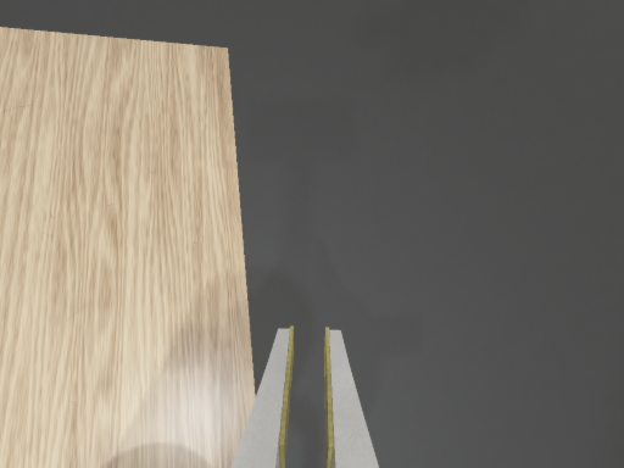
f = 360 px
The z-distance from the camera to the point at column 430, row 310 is 31 centimetres.
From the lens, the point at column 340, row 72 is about 37 centimetres away.
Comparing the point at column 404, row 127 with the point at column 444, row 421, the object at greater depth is the point at column 404, row 127.
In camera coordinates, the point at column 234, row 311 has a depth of 27 centimetres.
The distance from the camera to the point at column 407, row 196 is 34 centimetres.
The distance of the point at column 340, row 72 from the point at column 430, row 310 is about 25 centimetres.
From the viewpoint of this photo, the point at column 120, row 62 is 31 centimetres away.
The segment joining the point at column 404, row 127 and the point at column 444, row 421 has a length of 27 centimetres.
